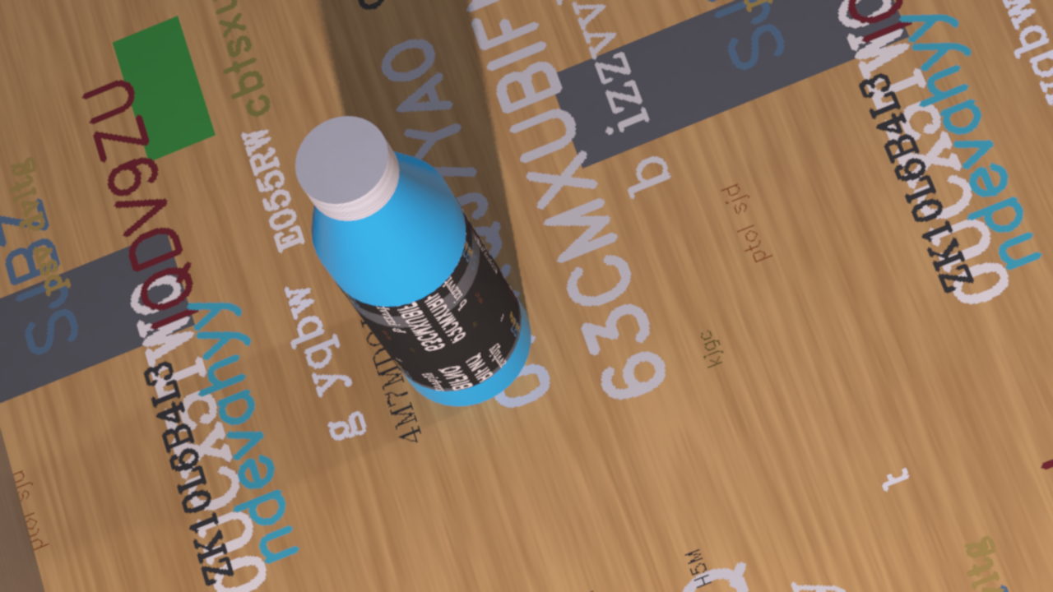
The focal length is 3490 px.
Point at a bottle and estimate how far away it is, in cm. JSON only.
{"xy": [411, 264], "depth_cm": 111.0}
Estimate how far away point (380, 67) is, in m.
1.271
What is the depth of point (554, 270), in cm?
122.3
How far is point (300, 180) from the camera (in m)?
1.083
